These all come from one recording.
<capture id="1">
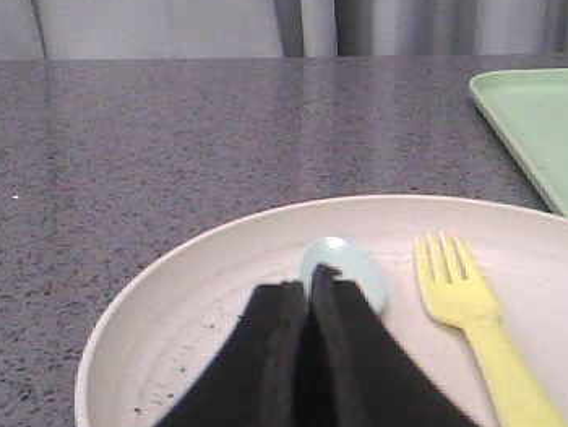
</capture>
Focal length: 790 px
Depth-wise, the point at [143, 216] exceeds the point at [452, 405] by 0.294 m.
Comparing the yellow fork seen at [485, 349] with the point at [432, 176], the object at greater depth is the point at [432, 176].
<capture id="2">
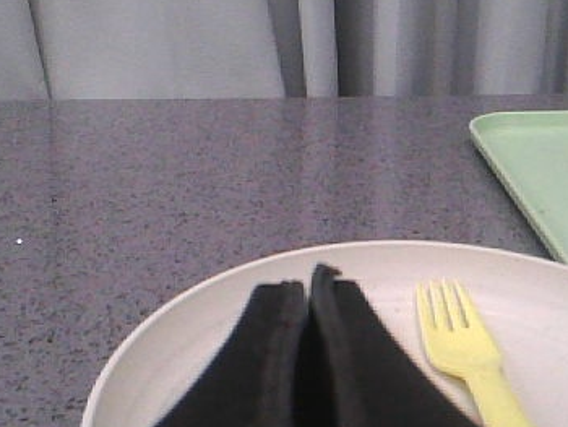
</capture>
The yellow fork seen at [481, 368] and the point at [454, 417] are 0.211 m apart.
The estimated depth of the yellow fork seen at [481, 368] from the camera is 0.282 m.
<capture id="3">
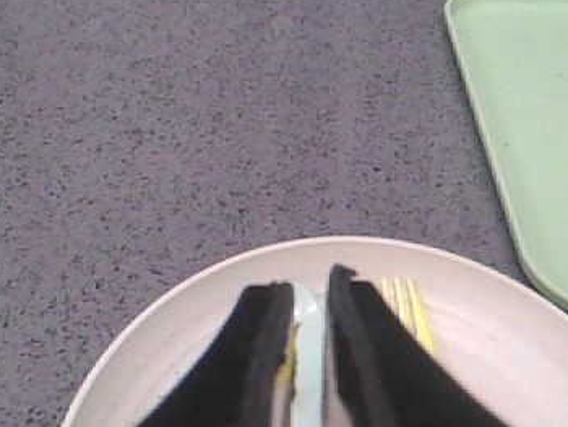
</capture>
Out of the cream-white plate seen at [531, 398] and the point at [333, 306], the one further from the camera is the cream-white plate seen at [531, 398].
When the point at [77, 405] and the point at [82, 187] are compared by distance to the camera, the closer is the point at [77, 405].
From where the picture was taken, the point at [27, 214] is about 0.367 m away.
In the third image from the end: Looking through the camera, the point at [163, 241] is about 0.356 m away.
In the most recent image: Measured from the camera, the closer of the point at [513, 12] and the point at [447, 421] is the point at [447, 421].
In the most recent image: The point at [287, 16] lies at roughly 0.493 m from the camera.
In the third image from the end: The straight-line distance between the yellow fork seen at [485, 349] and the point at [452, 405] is 0.187 m.
